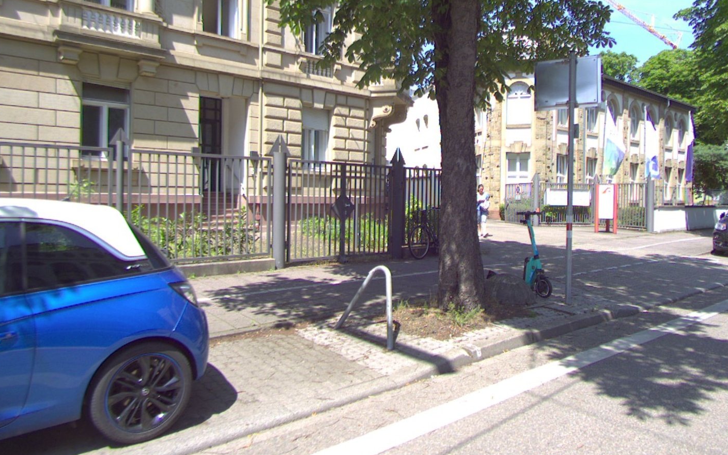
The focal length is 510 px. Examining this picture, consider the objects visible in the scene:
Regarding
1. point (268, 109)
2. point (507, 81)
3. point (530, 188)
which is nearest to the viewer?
point (507, 81)

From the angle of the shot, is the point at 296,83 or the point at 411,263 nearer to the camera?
the point at 411,263

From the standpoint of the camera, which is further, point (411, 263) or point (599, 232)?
point (599, 232)

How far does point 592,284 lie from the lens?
893cm

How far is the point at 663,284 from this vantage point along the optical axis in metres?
9.23

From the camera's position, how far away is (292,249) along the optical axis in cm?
1151

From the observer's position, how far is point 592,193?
22034mm

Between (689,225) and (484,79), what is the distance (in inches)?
784

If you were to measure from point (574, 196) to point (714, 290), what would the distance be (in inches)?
532

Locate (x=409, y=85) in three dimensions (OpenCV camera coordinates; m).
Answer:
(0.58, -1.72, 6.37)

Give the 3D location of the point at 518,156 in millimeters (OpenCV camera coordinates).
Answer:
(7887, -3481, 25959)

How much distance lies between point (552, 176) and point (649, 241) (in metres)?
9.79

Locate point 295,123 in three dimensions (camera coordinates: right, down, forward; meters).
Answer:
(-2.14, -3.14, 15.97)

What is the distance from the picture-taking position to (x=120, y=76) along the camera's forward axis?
12920mm

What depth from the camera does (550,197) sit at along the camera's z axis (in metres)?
21.7

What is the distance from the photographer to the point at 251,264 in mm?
8921

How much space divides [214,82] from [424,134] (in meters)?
25.3

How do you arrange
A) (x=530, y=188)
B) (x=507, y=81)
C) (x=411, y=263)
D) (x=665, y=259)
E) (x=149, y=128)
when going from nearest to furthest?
1. (x=507, y=81)
2. (x=411, y=263)
3. (x=665, y=259)
4. (x=149, y=128)
5. (x=530, y=188)

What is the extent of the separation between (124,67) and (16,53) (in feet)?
7.46

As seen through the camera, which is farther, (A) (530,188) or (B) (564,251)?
(A) (530,188)

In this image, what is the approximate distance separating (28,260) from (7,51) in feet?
36.4

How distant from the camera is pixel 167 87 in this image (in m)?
13.6

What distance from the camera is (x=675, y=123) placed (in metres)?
35.6
